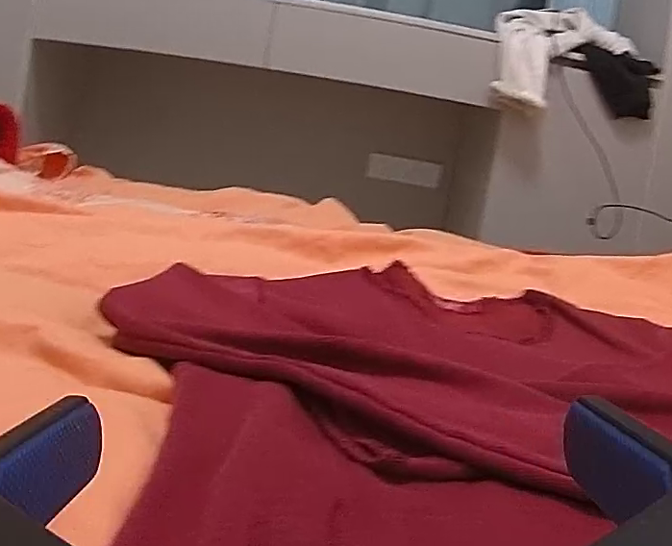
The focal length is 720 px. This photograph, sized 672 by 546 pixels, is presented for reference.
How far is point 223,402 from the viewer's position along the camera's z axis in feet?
1.061

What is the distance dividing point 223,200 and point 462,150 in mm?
1242

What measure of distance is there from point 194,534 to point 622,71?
6.579 ft

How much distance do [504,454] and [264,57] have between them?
5.747 ft

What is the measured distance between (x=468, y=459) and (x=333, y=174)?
2.222 metres

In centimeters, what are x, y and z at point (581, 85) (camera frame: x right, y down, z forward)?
(70.4, -53.3, 192.9)

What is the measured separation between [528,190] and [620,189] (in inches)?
11.45

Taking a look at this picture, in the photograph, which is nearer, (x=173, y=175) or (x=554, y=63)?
(x=554, y=63)

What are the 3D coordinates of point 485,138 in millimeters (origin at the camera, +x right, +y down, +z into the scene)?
(448, -397, 2090)

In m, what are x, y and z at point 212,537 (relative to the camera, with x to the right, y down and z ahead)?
(-0.040, 0.087, 0.222)

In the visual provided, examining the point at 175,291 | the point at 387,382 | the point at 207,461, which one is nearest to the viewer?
the point at 207,461

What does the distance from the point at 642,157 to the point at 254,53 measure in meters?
1.169

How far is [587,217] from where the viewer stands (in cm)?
201.5

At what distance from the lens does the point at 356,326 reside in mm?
521

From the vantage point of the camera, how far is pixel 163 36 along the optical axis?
189.6 cm

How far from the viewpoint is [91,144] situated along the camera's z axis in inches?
95.94

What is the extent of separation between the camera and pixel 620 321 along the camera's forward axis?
24.63 inches

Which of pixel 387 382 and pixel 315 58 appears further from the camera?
pixel 315 58

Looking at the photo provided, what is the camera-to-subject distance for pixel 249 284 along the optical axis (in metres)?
0.590

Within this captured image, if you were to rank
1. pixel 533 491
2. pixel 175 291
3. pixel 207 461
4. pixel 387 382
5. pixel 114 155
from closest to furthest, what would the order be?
pixel 207 461
pixel 533 491
pixel 387 382
pixel 175 291
pixel 114 155

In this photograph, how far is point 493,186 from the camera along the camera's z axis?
1.993 metres

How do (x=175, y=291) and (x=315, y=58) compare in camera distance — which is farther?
(x=315, y=58)

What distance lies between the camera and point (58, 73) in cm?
211.8
